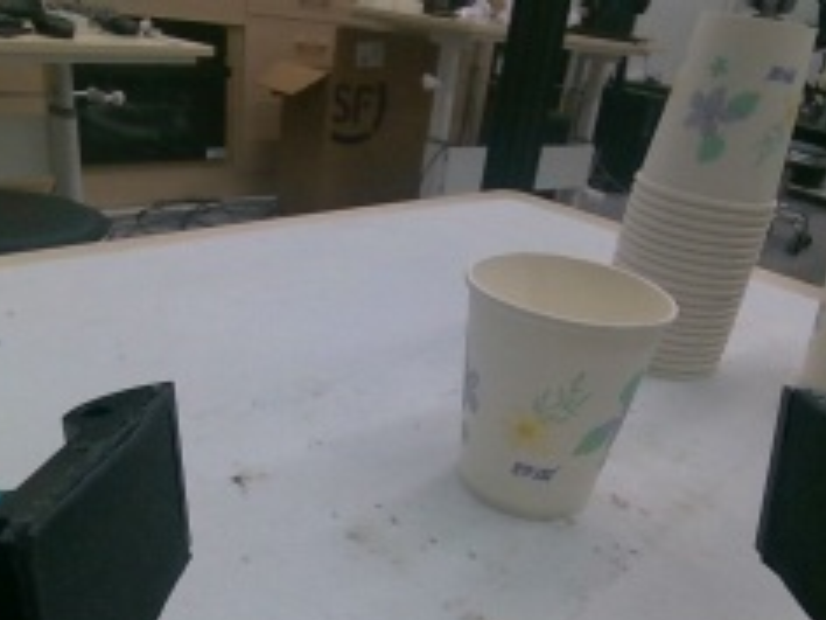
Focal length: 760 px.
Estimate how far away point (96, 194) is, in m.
2.59
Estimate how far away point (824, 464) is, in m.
0.09
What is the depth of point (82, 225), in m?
1.16
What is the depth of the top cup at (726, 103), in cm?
34.6
